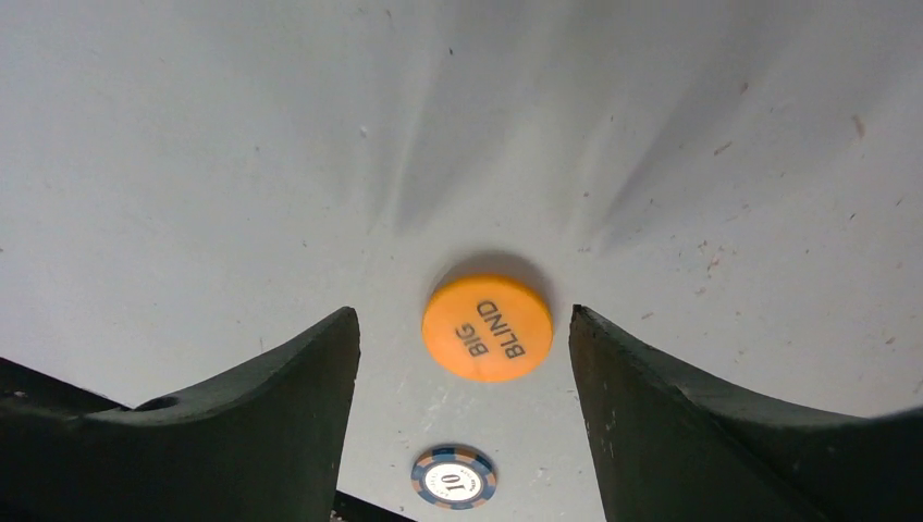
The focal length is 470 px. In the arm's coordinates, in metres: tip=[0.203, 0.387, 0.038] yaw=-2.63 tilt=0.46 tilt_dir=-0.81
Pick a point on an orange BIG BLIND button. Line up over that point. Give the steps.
Orange BIG BLIND button: at (489, 328)
Where the gripper would land: (469, 292)
Error right in the image ≈ 0.007 m
Error up in the image ≈ -0.014 m
Image right, in the arm's axes = (cos(yaw), sin(yaw)) = (cos(-2.63), sin(-2.63)) = (-0.872, -0.490)
Image up, in the arm's axes = (-sin(yaw), cos(yaw)) = (0.490, -0.872)
Move = error right × image right + error up × image up = 0.007 × (-0.872, -0.490) + (-0.014) × (0.490, -0.872) = (-0.013, 0.009) m
New position = tip + move = (0.203, 0.387) + (-0.013, 0.009) = (0.190, 0.396) m
Distance to move = √((-0.013)² + 0.009²) = 0.016 m
Lined up to begin with (within 0.02 m)? 0.016 < 0.02, so yes
